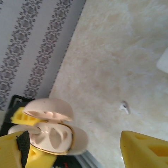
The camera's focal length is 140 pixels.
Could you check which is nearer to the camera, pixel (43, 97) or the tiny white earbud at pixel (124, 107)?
The tiny white earbud at pixel (124, 107).
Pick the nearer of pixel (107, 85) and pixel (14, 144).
Pixel (14, 144).
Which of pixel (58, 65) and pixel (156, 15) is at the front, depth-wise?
Pixel (156, 15).
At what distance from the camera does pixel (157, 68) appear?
33.9 centimeters.
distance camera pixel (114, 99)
40.4 centimeters.
